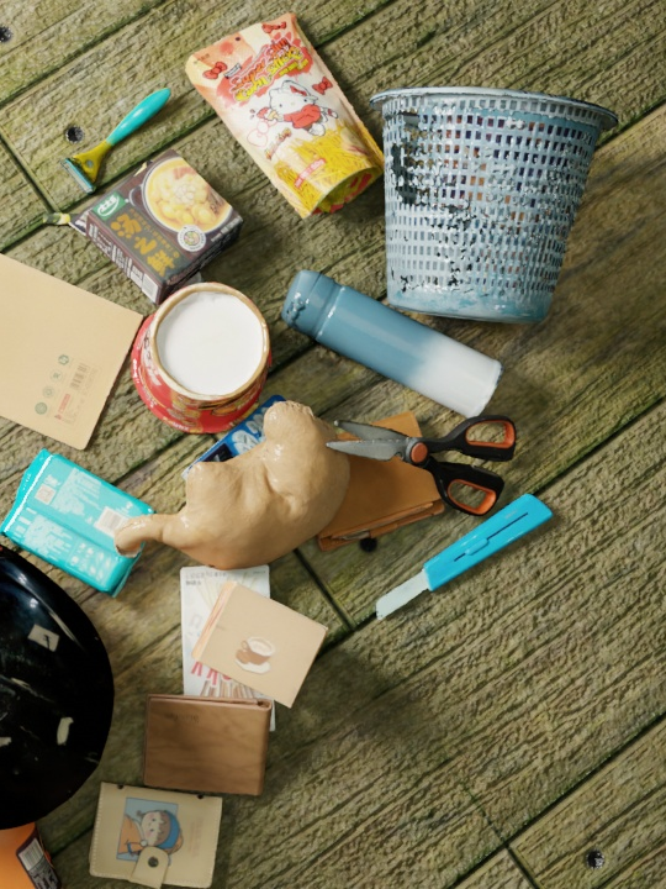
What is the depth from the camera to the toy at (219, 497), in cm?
103.0
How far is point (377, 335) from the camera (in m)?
1.070
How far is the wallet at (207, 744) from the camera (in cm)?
103.8
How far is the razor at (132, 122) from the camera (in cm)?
112.0
